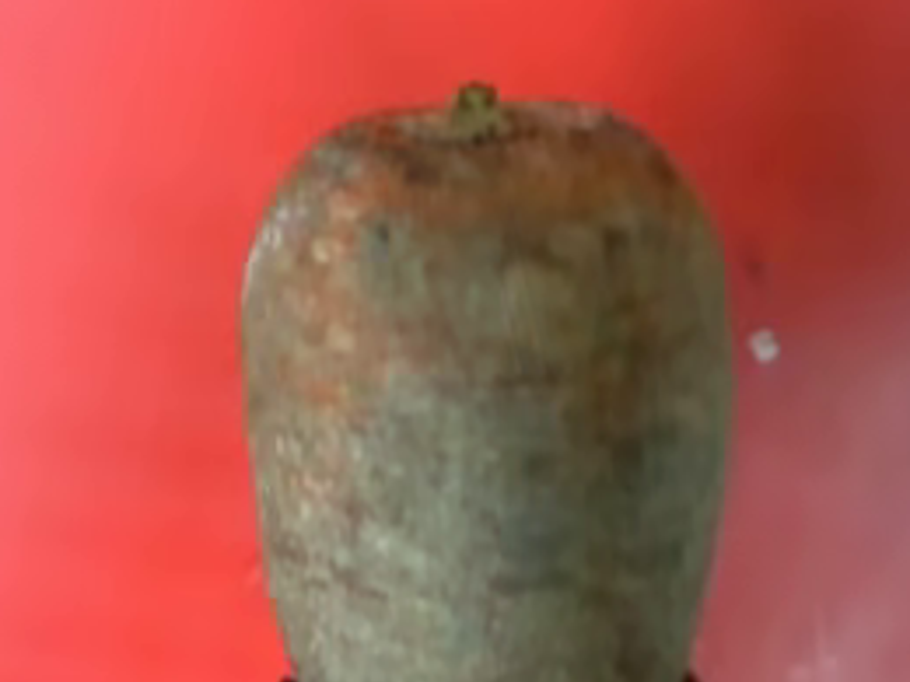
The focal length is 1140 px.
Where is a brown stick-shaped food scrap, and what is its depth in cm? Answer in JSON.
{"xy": [484, 459], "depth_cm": 6.5}
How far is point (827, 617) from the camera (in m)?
0.204
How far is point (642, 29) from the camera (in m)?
0.163
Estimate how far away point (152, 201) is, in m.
0.163
